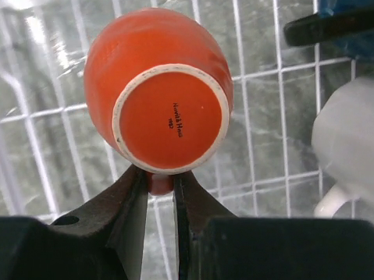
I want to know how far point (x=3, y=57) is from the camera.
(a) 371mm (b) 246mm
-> b
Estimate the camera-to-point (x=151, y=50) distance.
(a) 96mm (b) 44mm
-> a
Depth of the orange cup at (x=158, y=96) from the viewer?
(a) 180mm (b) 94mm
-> b
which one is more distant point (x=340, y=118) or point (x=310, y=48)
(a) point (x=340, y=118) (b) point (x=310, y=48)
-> b
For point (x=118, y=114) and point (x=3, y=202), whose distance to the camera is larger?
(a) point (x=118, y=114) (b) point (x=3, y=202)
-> b
